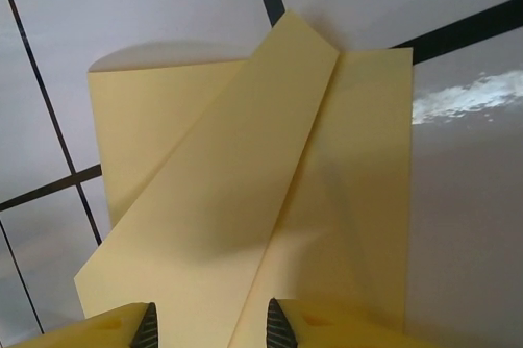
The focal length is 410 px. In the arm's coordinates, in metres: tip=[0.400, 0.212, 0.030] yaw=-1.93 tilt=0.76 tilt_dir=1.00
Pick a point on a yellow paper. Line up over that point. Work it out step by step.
Yellow paper: pixel (337, 251)
Where the gripper would land: (254, 291)
Error right in the picture ~ 0.020 m
Error up in the picture ~ 0.018 m
Picture right, in the arm's axes = (cos(yaw), sin(yaw)) = (cos(-1.93), sin(-1.93)) = (-0.352, -0.936)
Picture up, in the arm's axes = (-sin(yaw), cos(yaw)) = (0.936, -0.352)
Move = error right * picture right + error up * picture up = 0.020 * (-0.352, -0.936) + 0.018 * (0.936, -0.352) = (0.010, -0.025) m
New position = tip + move = (0.400, 0.212) + (0.010, -0.025) = (0.410, 0.187) m
Length of the move = sqrt(0.010**2 + (-0.025)**2) = 0.027 m
Lined up before moving (within 0.02 m)? 0.027 >= 0.02, so no
